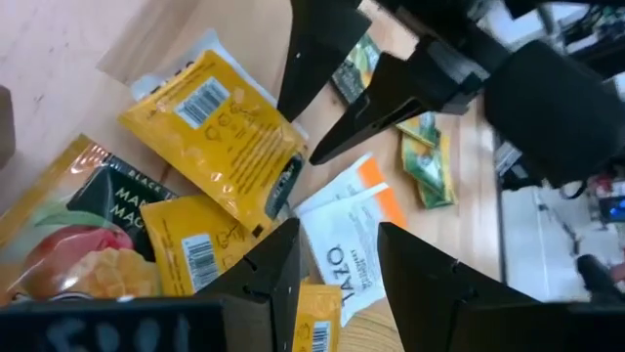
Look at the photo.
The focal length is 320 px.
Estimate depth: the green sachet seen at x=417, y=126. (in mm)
265 mm
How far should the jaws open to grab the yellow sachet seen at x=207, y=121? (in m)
0.07 m
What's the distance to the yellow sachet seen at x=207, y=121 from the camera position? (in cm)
14 cm
